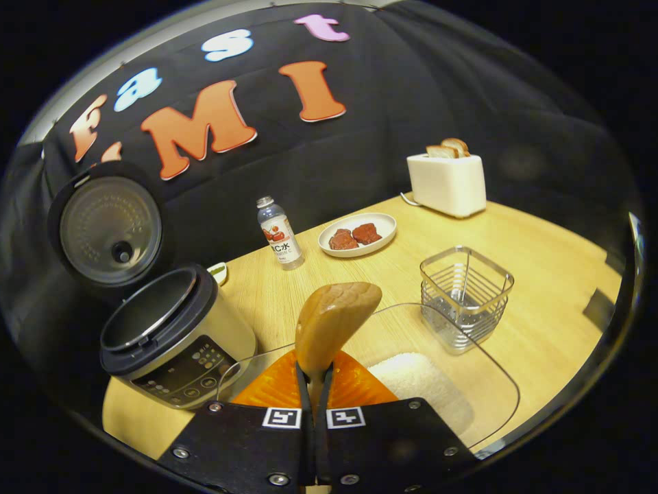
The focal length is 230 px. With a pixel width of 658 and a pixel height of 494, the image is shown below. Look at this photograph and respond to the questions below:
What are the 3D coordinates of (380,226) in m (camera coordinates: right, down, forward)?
(0.139, -0.063, 0.571)

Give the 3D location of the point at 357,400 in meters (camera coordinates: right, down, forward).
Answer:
(0.015, 0.078, 0.075)

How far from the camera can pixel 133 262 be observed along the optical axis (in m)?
0.275

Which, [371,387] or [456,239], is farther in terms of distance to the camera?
[456,239]

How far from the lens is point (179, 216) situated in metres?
0.625

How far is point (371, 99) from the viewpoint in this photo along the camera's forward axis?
600 mm

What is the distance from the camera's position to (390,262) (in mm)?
423

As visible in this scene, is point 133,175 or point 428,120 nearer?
point 133,175

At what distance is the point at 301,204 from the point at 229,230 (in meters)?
0.271

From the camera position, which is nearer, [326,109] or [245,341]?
[245,341]

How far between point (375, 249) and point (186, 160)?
0.655m

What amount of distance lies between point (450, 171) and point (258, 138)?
55.8 centimetres

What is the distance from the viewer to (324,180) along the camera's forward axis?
705mm

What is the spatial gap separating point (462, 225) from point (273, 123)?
24.93 inches

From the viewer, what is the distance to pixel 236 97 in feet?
1.625

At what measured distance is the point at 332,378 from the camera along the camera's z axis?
96 millimetres

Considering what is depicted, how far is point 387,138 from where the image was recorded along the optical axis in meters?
0.681
